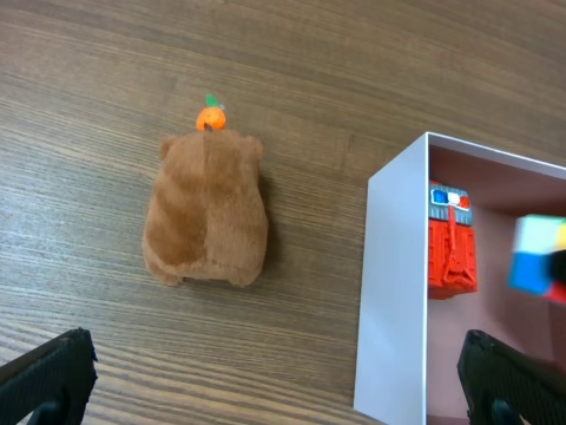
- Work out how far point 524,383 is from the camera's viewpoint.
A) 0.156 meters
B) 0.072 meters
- B)
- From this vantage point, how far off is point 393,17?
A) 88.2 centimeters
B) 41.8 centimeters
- B)
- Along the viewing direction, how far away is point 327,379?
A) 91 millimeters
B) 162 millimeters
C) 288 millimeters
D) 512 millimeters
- C)
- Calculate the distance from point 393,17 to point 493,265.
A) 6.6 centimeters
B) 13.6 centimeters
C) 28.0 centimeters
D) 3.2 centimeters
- C)
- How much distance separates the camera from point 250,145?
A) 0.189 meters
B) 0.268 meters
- B)
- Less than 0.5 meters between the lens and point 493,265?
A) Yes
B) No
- A)
